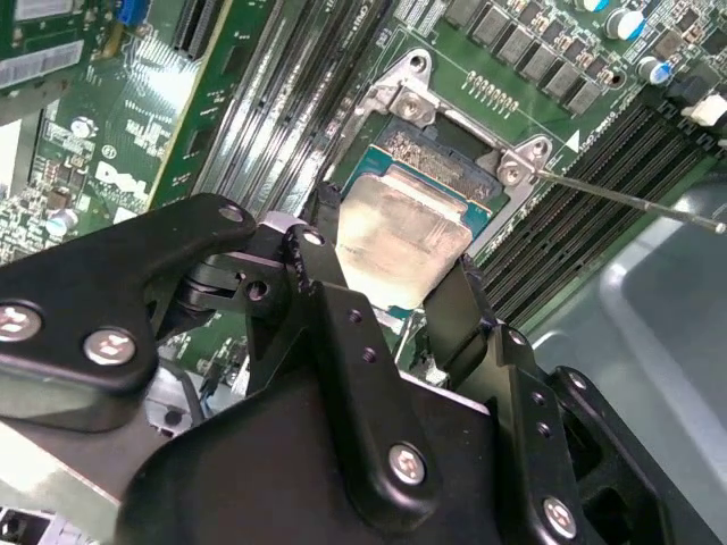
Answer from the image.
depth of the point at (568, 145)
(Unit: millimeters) 167 millimeters
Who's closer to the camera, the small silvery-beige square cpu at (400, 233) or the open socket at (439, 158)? the small silvery-beige square cpu
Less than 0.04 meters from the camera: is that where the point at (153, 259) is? no
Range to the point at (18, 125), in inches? 6.2 inches
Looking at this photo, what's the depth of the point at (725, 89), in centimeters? 15.1 centimeters
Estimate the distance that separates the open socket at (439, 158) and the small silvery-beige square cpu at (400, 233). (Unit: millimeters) 43 millimeters
